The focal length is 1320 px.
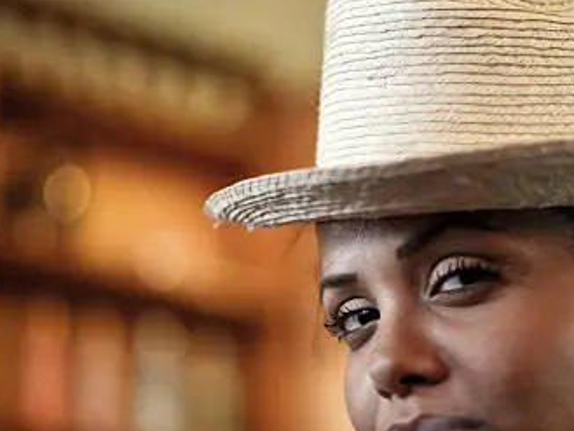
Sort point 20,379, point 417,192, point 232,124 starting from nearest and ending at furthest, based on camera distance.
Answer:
point 417,192 → point 20,379 → point 232,124

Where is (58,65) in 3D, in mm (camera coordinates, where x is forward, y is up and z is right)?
(3469, 389, -593)

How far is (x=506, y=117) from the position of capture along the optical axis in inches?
43.7

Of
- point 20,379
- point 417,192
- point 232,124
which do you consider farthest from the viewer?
point 232,124

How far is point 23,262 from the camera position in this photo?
297cm

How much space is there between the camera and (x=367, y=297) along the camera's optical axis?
43.0 inches

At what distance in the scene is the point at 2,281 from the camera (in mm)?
3061

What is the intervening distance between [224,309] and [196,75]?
707 millimetres

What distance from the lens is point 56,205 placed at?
3206mm

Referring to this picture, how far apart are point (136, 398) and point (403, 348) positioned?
2219 mm

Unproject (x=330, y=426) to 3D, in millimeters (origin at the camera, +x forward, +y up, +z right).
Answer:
(3327, -532, 110)

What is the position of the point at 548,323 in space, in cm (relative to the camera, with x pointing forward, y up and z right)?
(102, -8, 20)

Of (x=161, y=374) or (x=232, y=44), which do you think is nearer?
(x=161, y=374)

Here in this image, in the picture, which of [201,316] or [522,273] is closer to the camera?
[522,273]

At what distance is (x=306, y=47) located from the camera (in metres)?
4.23

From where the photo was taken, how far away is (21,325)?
9.96 feet

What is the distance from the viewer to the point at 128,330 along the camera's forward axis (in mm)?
3238

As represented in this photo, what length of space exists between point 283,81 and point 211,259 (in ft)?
2.30

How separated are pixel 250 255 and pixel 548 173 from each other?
2.64 m

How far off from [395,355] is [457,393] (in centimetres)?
6

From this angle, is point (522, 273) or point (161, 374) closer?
point (522, 273)

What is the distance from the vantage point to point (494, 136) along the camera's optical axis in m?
1.10

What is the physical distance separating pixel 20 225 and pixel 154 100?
0.55 meters
